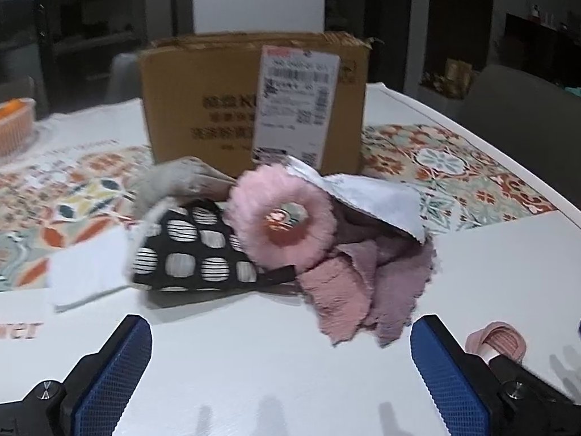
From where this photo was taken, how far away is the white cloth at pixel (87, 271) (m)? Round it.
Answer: 0.26 m.
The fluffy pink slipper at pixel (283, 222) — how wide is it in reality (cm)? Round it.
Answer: 8 cm.
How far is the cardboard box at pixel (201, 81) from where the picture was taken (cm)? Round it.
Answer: 32 cm.
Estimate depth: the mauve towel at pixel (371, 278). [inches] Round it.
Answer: 9 in.
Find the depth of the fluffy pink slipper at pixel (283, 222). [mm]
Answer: 244 mm.
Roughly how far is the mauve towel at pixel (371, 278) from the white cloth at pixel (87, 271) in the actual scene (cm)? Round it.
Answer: 23 cm.
